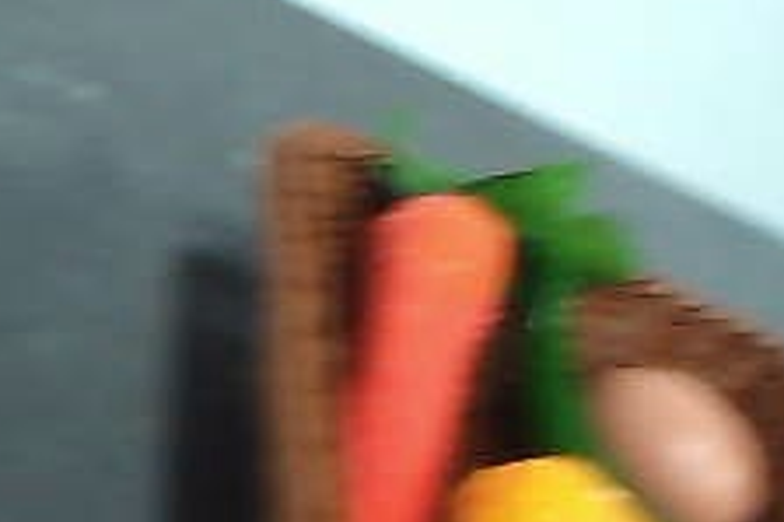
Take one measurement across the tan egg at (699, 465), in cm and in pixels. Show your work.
Real span: about 6.0 cm
Edge pixels: (605, 371), (753, 519)
Apparent span = sqrt((753 - 605)^2 + (519 - 371)^2) = 209 px
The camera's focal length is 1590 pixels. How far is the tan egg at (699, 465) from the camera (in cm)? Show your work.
Distance from the camera = focal length * real span / apparent span = 1590 * 6.0 / 209 = 45.6 cm
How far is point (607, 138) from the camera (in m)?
0.805
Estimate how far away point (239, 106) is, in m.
0.614
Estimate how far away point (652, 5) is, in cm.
77.1
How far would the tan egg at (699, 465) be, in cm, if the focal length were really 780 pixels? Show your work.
Distance from the camera = focal length * real span / apparent span = 780 * 6.0 / 209 = 22.4 cm
